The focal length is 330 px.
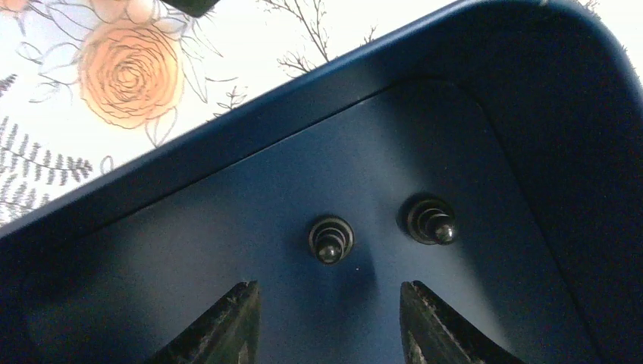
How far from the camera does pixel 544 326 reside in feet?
0.360

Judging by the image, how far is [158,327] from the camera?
12.0cm

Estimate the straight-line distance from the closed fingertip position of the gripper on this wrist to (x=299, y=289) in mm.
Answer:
23

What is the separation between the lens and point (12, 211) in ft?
0.411

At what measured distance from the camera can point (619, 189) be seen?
0.215 ft

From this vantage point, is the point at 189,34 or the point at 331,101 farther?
the point at 189,34

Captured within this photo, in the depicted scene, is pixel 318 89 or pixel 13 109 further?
pixel 13 109

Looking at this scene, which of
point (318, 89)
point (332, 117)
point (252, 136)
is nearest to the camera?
point (318, 89)

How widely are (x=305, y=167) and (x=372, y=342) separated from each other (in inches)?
2.59

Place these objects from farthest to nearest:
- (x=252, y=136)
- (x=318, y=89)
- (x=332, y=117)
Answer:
(x=332, y=117) → (x=252, y=136) → (x=318, y=89)

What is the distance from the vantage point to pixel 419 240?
107 millimetres

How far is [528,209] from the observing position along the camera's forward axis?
0.357 ft

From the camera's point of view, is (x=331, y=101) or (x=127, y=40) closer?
(x=331, y=101)

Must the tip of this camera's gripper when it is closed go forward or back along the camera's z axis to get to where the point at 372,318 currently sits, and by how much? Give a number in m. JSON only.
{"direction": "forward", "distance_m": 0.019}

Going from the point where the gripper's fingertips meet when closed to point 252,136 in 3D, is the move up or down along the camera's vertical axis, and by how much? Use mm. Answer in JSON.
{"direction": "up", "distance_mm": 46}

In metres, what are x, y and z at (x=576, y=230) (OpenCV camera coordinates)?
(0.069, 0.013, 0.088)

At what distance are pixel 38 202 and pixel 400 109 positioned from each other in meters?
0.140

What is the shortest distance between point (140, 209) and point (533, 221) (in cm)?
13.7

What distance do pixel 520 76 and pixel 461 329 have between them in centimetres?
6.0

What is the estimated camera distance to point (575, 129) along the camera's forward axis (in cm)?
6.9

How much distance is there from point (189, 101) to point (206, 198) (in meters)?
0.036

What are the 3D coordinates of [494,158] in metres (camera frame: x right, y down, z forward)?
(0.057, -0.007, 0.109)

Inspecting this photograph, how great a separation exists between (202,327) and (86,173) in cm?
9.2

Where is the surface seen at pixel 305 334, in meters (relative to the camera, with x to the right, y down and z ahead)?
(-0.006, 0.054, 0.116)

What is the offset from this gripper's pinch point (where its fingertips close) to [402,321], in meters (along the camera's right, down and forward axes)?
(0.021, 0.007, 0.000)

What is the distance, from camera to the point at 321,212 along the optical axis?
0.374 feet

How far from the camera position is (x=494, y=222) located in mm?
110
